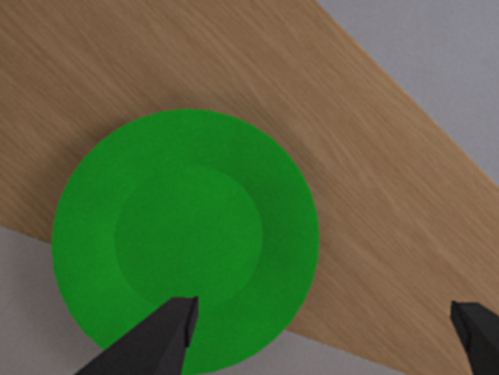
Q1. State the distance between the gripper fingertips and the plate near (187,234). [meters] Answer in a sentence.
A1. The plate near (187,234) is located 0.290 meters from the end effector's fingertips.

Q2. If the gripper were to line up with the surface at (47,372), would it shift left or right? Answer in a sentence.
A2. Compared with the jaws, the surface at (47,372) is off to the left.

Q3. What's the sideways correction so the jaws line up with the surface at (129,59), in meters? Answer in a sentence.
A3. Measured sideways from the fingers, the position of the surface at (129,59) is 0.128 meters to the left.

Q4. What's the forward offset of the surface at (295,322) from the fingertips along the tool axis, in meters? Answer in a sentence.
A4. The surface at (295,322) lies ahead of the gripper tips, along the gripper axis, by 0.260 meters.

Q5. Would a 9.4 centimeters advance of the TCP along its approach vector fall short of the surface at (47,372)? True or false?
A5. true

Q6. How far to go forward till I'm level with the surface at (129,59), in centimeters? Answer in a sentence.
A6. The forward distance from the fingertips along the tool axis to the surface at (129,59) is 29.4 centimeters.

